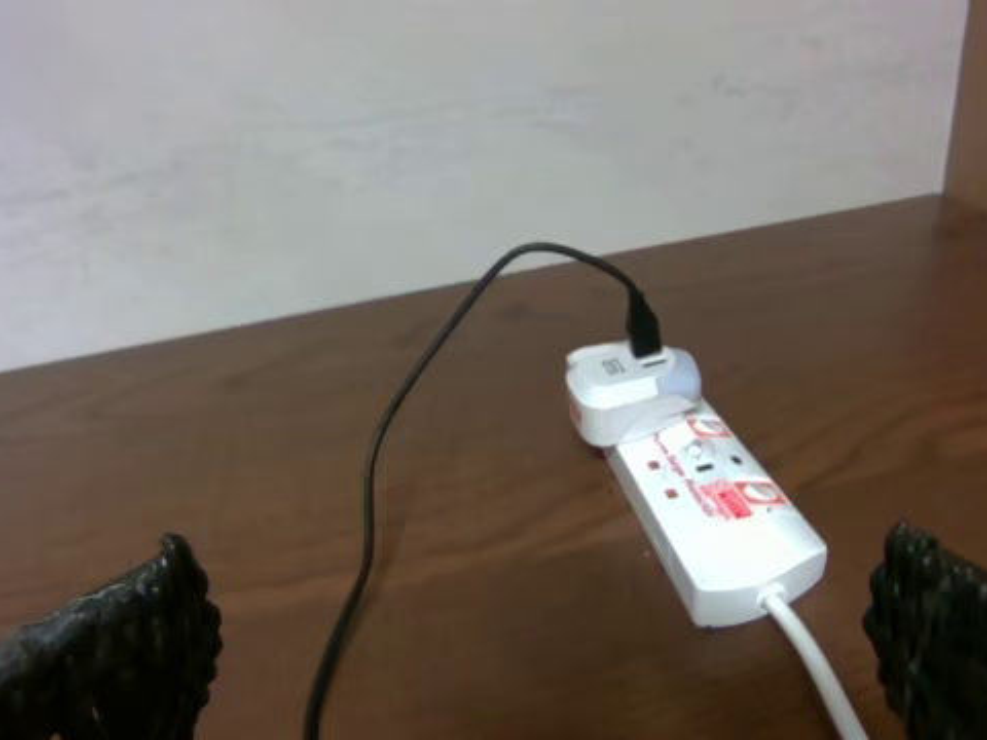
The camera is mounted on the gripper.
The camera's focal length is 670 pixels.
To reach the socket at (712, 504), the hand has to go right.
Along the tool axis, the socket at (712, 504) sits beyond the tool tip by 178 millimeters.
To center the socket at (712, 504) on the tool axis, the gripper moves 81 millimeters to the right and 111 millimeters down.
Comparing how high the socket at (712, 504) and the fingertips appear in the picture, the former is higher.
